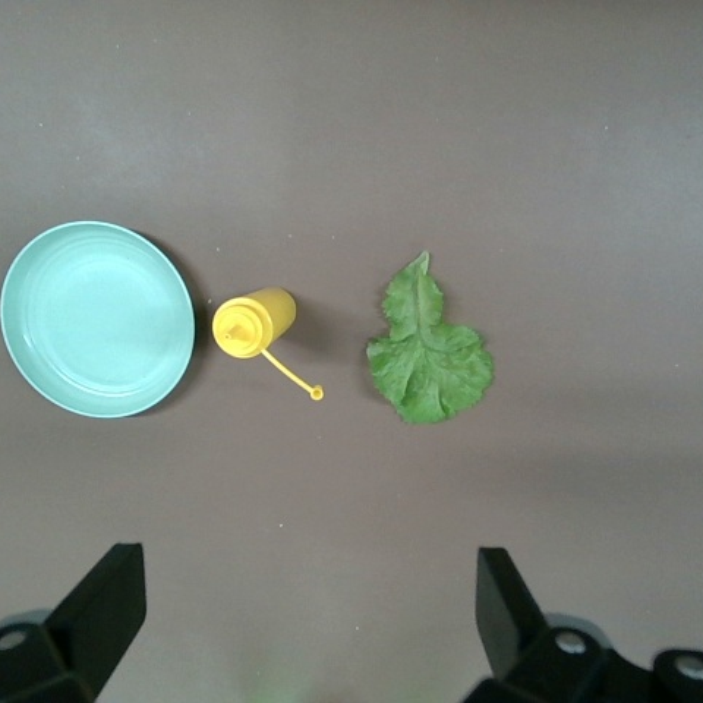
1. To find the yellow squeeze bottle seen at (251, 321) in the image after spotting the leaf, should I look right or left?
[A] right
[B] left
[B] left
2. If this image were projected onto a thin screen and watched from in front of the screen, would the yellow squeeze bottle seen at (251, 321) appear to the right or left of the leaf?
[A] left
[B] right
[A] left
